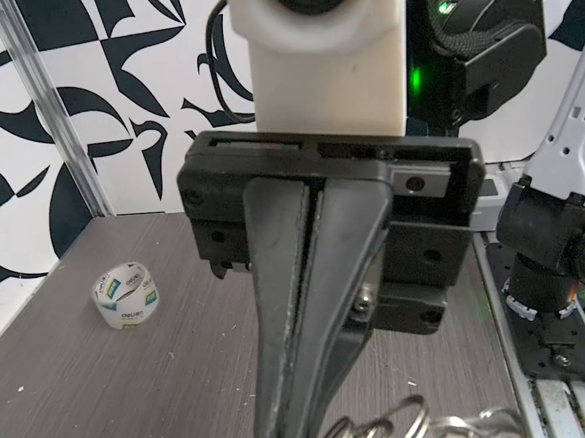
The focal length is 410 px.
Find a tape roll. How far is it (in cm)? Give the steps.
Position in the image: (124, 295)
Edge pixels: (99, 310), (153, 280)
Apparent span = √((153 - 99)² + (310 - 280)²) = 62 px
Physical span ≈ 8.4 cm
Depth = focal length × physical span / apparent span = 410 × 8.4 / 62 = 55.5 cm
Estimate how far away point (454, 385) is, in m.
0.425
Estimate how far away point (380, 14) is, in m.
0.096
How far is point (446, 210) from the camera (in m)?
0.143
